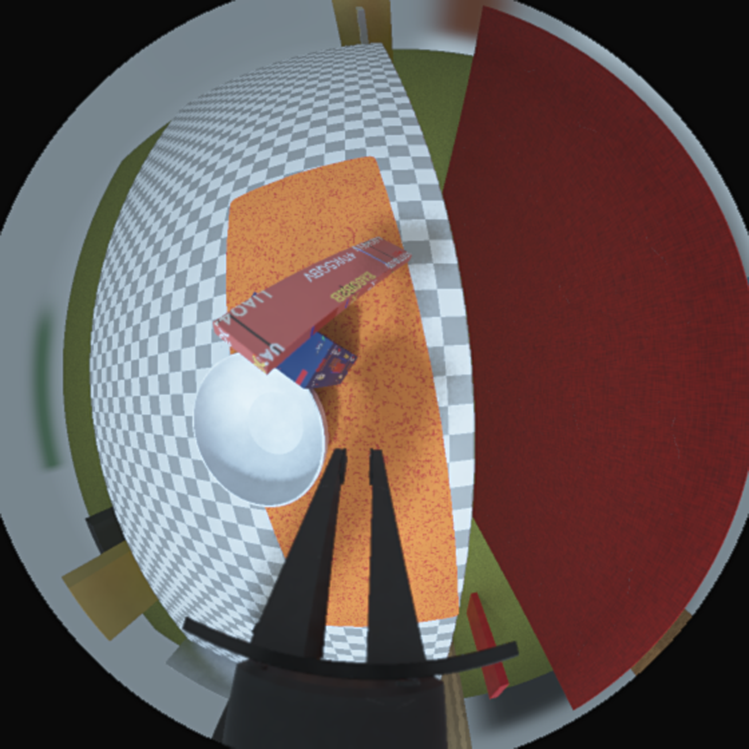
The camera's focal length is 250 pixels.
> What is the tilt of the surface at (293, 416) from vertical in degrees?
89
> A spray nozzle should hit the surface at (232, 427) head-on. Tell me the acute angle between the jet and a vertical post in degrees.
37
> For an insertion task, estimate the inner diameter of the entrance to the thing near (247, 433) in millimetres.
137
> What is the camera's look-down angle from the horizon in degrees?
86
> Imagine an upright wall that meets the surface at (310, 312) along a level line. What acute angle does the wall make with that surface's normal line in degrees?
43
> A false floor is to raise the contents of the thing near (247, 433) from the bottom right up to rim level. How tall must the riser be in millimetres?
51
